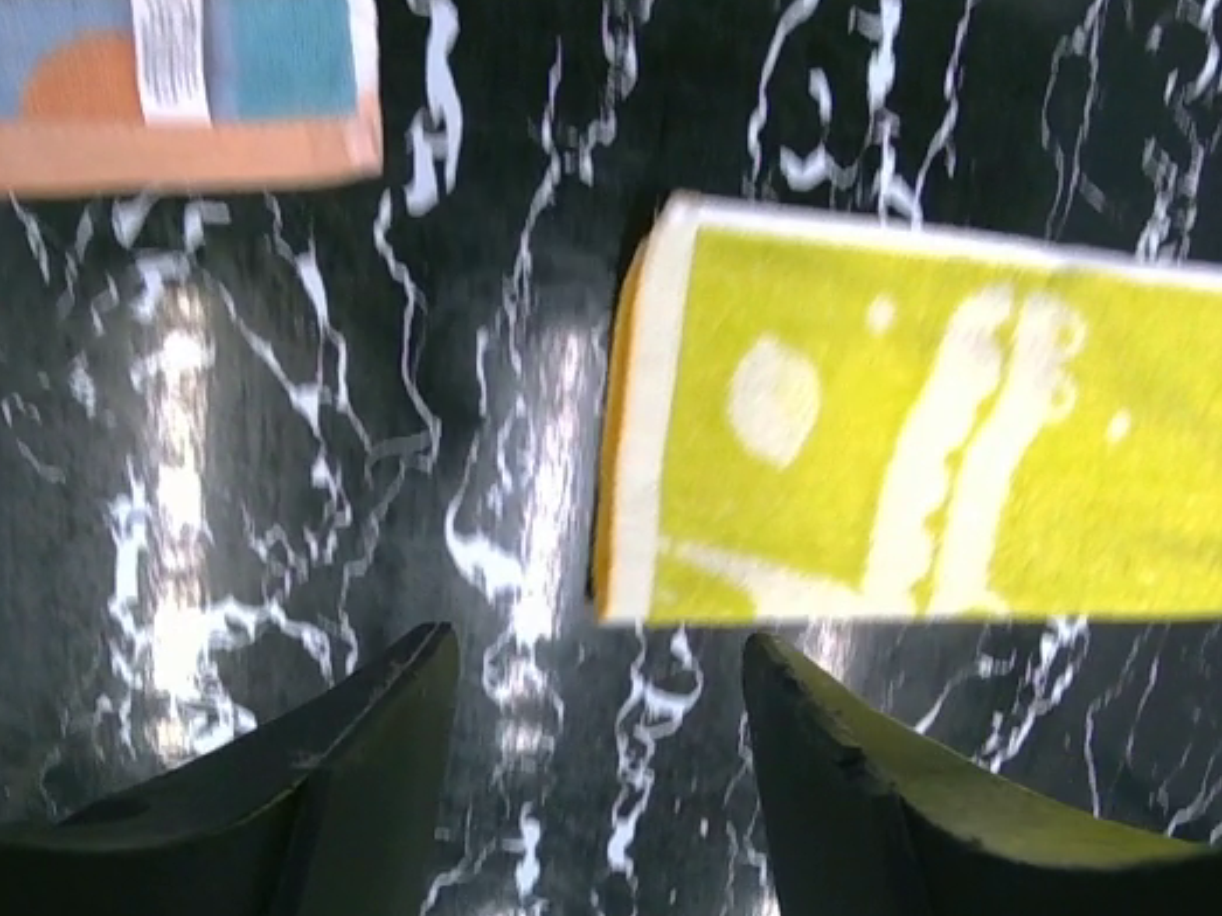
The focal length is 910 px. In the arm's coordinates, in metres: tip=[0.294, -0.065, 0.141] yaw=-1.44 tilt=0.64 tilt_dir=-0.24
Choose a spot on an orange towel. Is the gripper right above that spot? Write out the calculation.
Orange towel: at (117, 78)
Spot straight below the gripper: (489, 478)
Error right in the picture ~ -0.087 m
Error up in the picture ~ 0.103 m
Picture right, in the arm's axes = (cos(yaw), sin(yaw)) = (cos(-1.44), sin(-1.44)) = (0.130, -0.991)
Picture up, in the arm's axes = (-sin(yaw), cos(yaw)) = (0.991, 0.130)
Move = error right * picture right + error up * picture up = -0.087 * (0.130, -0.991) + 0.103 * (0.991, 0.130) = (0.091, 0.100) m
Target = tip + move = (0.294, -0.065) + (0.091, 0.100) = (0.385, 0.035) m
Length of the move = sqrt(0.091**2 + 0.100**2) = 0.135 m
Lined up (within 0.02 m)? 0.135 >= 0.02, so no
